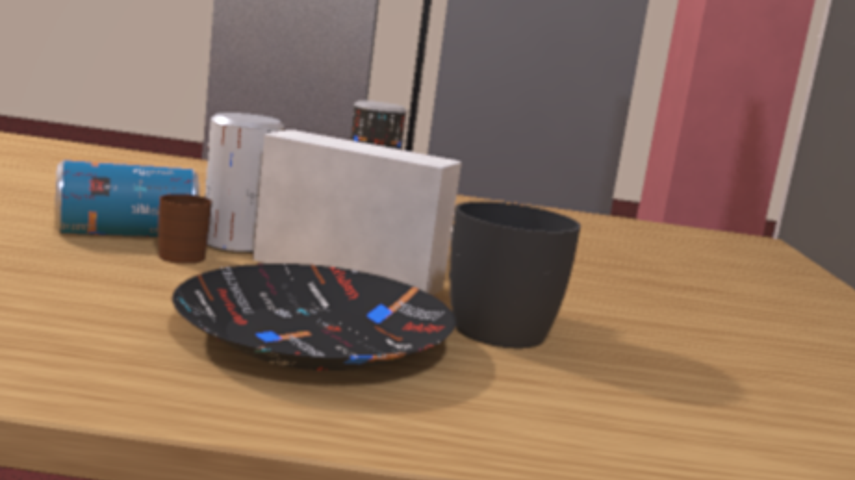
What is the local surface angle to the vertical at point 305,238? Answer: 0°.
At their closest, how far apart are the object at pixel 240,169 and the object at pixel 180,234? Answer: 1.6cm.
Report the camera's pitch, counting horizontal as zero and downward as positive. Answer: 14°.
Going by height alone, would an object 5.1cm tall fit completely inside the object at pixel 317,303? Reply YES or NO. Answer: NO.
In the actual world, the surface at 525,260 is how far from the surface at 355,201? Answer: 18.3cm.
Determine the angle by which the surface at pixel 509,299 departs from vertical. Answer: 8°.
